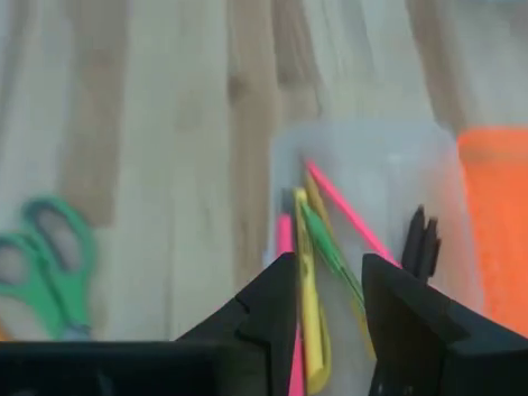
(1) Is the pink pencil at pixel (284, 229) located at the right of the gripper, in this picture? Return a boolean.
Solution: false
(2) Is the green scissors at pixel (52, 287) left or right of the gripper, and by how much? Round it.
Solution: 18 cm left
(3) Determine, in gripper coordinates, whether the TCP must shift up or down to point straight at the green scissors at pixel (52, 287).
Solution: down
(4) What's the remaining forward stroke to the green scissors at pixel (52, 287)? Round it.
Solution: 11 cm
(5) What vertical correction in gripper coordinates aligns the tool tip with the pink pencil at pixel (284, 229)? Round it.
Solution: 5 cm down
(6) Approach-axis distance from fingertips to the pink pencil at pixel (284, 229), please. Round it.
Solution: 13 cm
